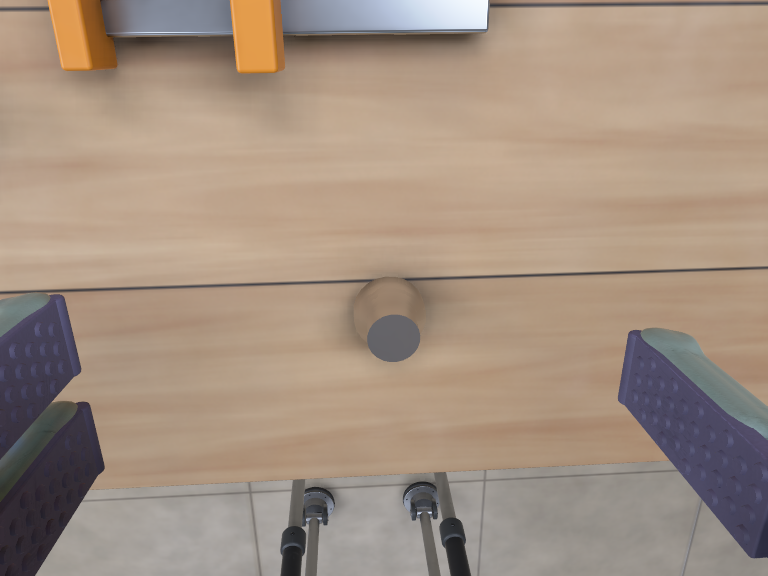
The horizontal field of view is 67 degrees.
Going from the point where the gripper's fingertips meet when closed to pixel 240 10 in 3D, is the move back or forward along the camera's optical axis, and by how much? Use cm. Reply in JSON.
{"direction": "forward", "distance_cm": 11.0}

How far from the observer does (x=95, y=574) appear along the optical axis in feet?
5.04

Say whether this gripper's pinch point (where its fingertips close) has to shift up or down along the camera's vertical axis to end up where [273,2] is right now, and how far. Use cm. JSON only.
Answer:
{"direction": "up", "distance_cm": 13.9}

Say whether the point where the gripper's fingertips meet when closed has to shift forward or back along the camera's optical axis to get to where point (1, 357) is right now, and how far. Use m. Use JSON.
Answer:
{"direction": "back", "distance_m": 0.032}

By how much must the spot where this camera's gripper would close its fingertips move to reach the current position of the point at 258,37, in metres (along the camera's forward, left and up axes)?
(0.114, 0.048, 0.125)

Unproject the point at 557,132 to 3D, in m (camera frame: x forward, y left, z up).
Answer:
(0.327, -0.098, 0.088)

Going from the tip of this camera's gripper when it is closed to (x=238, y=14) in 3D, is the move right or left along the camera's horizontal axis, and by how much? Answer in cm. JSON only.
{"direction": "left", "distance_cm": 5.5}

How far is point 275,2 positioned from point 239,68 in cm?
3.2

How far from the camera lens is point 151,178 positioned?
12.71 inches

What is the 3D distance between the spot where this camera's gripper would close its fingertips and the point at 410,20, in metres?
0.21

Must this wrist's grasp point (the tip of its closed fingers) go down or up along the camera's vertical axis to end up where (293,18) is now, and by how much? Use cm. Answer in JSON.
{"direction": "up", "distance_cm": 15.0}

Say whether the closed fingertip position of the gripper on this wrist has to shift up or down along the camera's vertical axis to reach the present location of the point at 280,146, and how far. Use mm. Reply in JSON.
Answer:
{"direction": "up", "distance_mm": 98}

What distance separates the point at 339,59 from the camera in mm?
306

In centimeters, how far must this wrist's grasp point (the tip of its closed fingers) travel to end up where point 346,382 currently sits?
25.3

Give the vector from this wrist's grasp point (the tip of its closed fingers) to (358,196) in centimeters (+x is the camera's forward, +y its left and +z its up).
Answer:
(20.3, 0.9, 7.2)

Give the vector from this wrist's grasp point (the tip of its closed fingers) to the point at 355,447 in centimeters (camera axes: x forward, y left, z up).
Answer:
(26.9, 1.4, -9.1)

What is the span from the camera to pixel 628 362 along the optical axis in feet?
0.43

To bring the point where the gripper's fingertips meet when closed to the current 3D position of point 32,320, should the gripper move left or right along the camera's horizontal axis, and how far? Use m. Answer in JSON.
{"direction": "left", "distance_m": 0.060}

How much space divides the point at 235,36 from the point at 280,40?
25mm

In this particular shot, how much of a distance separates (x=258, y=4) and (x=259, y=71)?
26 millimetres
